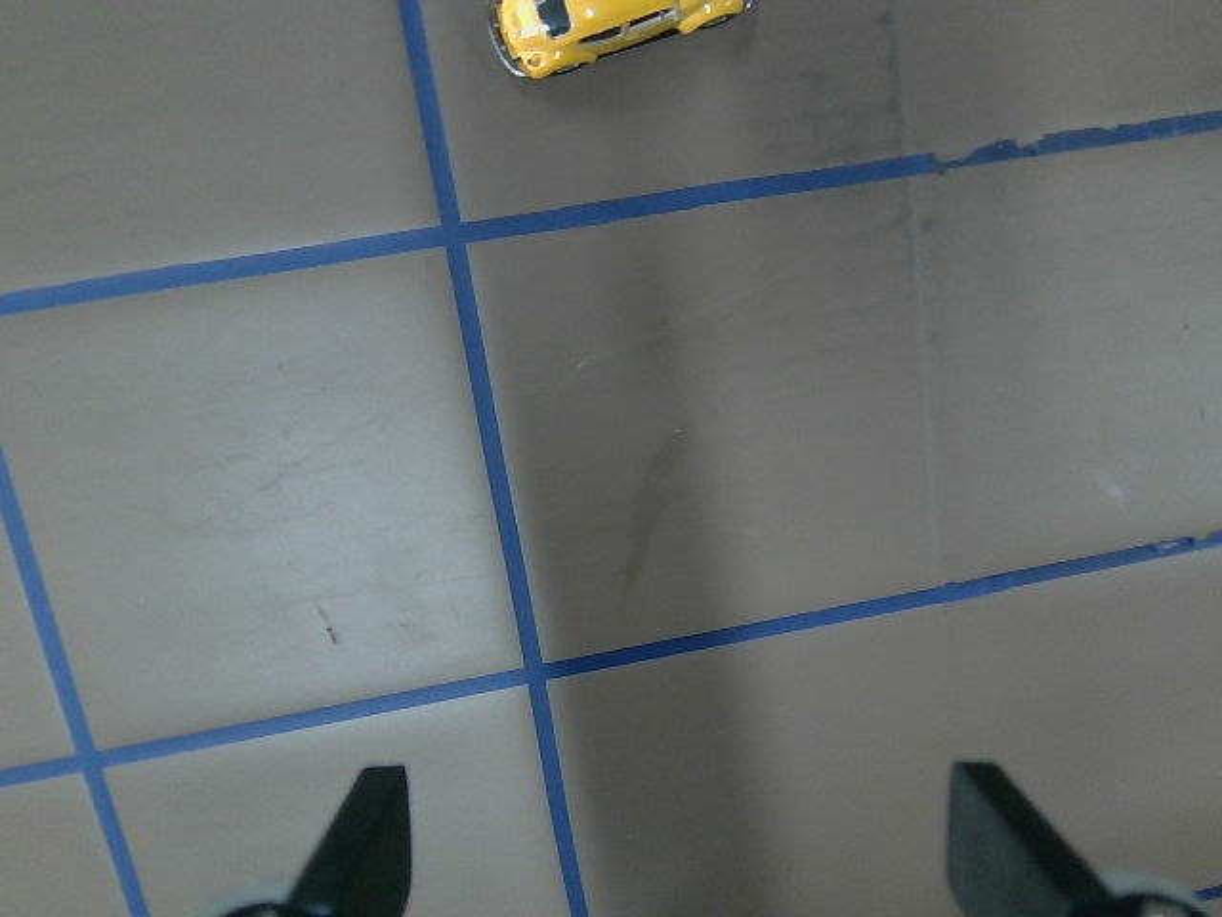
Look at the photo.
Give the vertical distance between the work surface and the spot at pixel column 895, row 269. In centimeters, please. 0.0 cm
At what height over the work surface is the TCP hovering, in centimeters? 31.9 cm
